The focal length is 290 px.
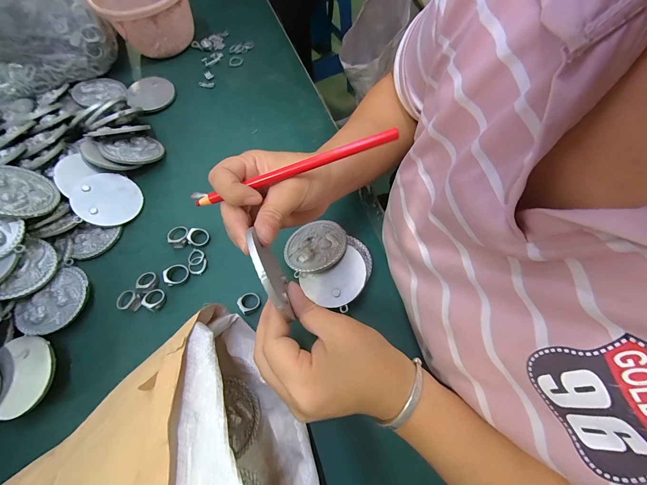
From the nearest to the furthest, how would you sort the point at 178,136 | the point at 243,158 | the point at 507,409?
the point at 507,409 → the point at 243,158 → the point at 178,136

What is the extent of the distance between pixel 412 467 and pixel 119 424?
10.07 inches

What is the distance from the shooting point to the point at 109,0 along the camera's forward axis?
451 mm

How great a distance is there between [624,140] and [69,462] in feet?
1.300

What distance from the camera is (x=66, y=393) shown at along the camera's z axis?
11.69 inches

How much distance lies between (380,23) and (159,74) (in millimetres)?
850

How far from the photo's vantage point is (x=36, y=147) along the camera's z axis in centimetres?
35.9

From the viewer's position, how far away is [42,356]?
0.289 m

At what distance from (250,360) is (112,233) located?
24.7 centimetres

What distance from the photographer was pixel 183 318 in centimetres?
32.9

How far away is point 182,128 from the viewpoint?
44.5 cm

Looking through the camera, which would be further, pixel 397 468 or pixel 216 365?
pixel 397 468

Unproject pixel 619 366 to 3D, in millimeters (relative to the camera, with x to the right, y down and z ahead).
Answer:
(125, 53, 121)

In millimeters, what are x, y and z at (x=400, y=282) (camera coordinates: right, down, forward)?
(76, 39, 282)

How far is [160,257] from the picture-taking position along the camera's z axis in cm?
35.7

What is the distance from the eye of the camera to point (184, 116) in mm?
453

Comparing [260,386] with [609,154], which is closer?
[609,154]

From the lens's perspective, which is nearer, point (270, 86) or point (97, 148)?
point (97, 148)

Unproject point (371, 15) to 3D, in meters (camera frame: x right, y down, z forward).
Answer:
(0.157, -0.738, 0.933)

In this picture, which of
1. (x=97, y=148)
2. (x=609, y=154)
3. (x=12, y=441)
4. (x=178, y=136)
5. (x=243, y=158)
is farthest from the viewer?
(x=178, y=136)

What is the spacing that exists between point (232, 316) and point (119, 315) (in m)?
0.144

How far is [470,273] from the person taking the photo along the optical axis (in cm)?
20.7

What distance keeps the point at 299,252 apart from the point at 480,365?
204mm
